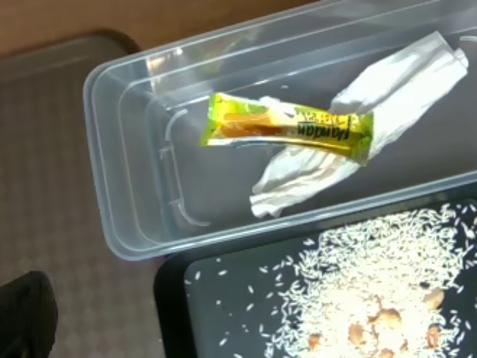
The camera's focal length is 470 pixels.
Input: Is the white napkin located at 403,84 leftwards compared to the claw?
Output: No.
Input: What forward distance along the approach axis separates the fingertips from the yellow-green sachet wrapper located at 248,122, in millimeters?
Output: 272 millimeters.
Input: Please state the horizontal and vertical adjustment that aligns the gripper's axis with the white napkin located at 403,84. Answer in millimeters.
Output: 93 millimeters to the right / 39 millimeters down.
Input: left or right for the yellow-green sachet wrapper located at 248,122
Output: Left.
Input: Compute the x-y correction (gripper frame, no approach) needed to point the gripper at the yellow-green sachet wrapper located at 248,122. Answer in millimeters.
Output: 28 millimeters to the left / 68 millimeters down.
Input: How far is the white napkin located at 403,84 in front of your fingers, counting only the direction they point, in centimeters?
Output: 27.8 centimeters.
